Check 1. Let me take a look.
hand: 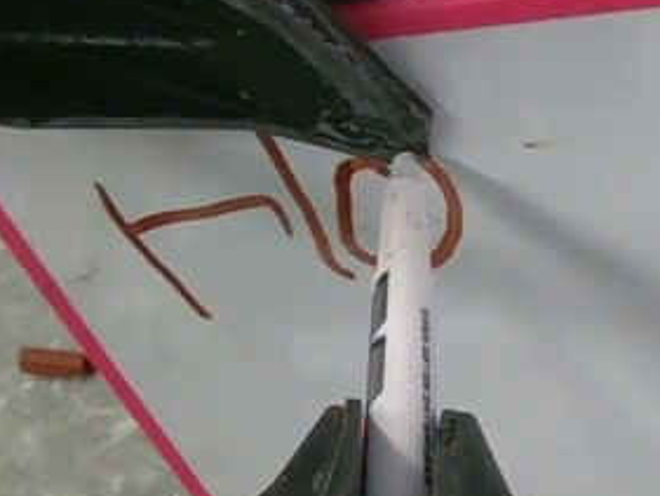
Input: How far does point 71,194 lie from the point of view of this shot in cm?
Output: 23.0 cm
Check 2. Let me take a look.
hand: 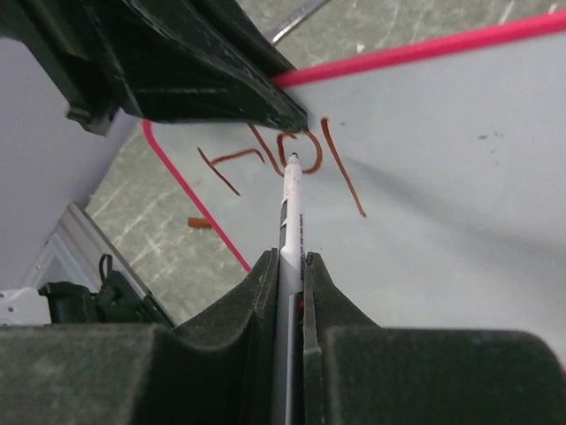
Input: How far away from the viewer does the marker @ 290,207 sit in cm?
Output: 15.6 cm
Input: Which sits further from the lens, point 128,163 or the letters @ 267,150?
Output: Point 128,163
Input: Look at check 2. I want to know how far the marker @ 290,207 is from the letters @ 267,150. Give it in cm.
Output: 7.5 cm
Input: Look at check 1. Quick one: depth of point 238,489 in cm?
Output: 29.4 cm
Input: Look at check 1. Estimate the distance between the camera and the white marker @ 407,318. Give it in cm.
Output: 15.0 cm
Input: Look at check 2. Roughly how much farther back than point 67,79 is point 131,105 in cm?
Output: 2.8 cm
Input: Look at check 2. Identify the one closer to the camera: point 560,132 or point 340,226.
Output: Point 560,132
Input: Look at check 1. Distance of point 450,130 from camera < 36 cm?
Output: Yes
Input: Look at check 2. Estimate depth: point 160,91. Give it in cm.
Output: 18.5 cm
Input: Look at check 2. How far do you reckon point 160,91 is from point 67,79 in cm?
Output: 3.9 cm
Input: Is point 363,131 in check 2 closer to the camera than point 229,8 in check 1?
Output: No
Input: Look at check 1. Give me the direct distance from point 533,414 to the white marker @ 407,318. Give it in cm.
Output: 9.2 cm
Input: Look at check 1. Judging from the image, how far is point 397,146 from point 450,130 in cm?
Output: 1.0 cm
